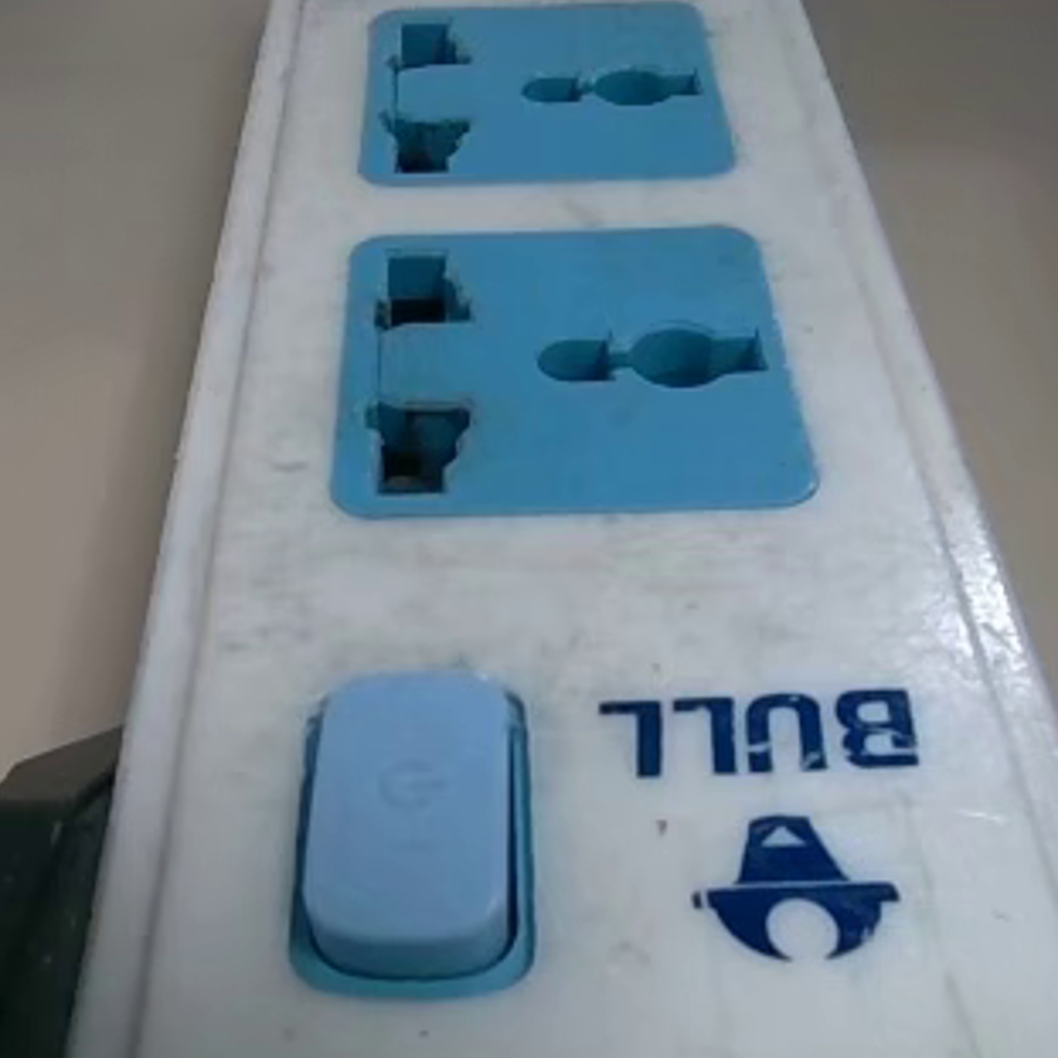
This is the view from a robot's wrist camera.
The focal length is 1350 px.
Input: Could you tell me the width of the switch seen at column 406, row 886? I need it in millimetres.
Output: Around 11 mm
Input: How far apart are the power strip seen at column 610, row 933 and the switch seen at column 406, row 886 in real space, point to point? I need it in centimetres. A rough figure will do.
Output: Around 1 cm
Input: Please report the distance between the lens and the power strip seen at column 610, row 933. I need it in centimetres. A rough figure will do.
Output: Around 7 cm
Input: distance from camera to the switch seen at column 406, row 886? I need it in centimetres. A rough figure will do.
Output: Around 7 cm
